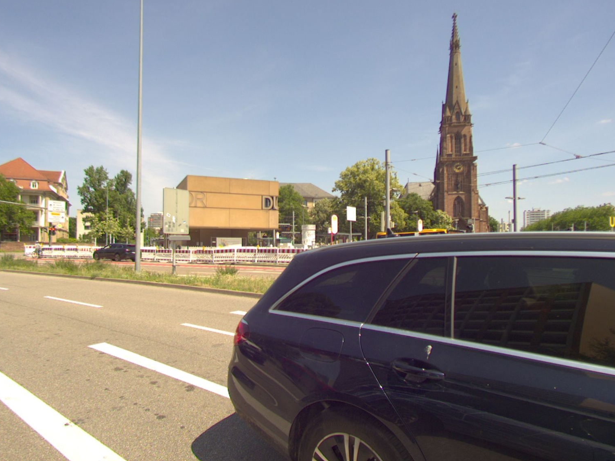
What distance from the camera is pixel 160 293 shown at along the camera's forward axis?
444 inches

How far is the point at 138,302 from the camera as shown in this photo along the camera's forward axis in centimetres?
952

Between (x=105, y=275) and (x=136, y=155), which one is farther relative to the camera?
(x=136, y=155)

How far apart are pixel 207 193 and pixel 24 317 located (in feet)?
100

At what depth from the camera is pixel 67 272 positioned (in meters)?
18.7

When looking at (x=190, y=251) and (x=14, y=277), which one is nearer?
(x=14, y=277)

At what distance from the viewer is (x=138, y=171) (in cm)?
1584

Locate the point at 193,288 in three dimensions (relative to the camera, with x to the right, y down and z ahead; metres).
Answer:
(-3.33, 1.63, 11.48)

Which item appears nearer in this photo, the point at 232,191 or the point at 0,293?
the point at 0,293

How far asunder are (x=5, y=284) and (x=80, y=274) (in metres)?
2.53

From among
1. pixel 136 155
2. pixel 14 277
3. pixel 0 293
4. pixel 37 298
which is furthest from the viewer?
pixel 14 277

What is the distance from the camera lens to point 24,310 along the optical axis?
28.3ft

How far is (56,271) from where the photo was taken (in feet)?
55.8

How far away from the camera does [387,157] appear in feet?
84.4

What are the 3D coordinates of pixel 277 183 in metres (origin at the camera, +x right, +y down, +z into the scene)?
(-3.19, -4.58, 40.76)

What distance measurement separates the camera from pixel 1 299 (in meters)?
10.3

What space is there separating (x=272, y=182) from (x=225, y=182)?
4.86 meters

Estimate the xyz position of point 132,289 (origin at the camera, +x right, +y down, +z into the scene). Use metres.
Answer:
(-5.45, 1.77, 12.19)

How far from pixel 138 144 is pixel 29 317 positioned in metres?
9.66

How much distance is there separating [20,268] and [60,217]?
82.6ft

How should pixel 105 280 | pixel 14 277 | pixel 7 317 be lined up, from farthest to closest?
pixel 14 277
pixel 105 280
pixel 7 317

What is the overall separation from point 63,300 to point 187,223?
580cm

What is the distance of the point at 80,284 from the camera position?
1404 cm
